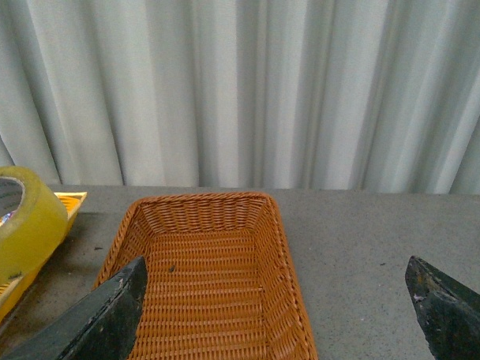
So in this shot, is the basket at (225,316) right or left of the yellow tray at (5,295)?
right
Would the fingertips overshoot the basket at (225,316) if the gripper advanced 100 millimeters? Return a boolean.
false
